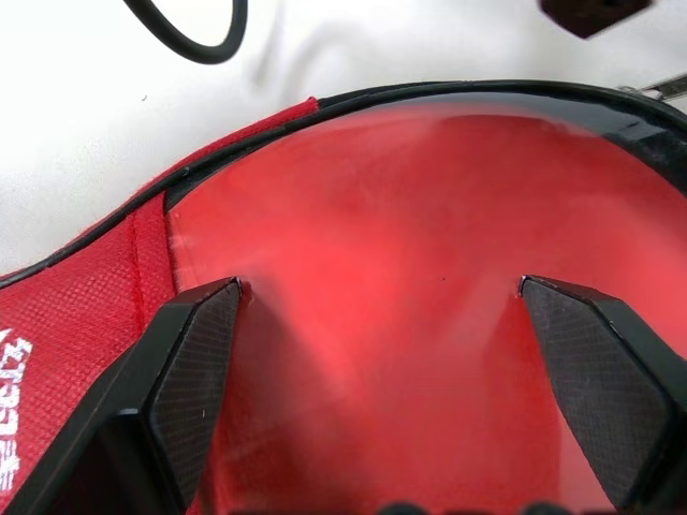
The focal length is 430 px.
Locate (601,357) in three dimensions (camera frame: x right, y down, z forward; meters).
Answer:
(0.046, 0.017, 0.073)

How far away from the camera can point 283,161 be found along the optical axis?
0.385 feet

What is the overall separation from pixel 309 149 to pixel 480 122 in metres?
0.05

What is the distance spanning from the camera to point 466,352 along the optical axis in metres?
0.10

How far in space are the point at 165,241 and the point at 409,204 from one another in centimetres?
6.4

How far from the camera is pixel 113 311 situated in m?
0.10

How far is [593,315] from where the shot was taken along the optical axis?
0.244ft

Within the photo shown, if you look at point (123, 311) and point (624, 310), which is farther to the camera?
point (123, 311)

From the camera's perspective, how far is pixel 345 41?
0.531ft

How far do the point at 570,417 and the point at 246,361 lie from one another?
0.07 meters

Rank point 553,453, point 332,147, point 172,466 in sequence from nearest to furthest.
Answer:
point 172,466
point 553,453
point 332,147

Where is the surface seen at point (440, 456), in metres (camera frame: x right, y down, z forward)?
(0.022, 0.042, 0.089)

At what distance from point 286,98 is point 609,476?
0.14 meters

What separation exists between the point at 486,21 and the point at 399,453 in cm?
15.2

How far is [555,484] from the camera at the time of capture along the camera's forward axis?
0.275 ft

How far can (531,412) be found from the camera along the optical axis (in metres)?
0.09

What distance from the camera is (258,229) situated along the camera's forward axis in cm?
11.0

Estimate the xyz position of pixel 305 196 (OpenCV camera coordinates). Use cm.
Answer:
(-0.9, -1.6, 11.3)

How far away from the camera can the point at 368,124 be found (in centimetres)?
12.0

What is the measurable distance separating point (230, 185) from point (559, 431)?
0.10 m

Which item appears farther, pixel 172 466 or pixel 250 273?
pixel 250 273

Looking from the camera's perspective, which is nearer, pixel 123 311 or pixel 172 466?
pixel 172 466

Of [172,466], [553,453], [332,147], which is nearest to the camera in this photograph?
[172,466]
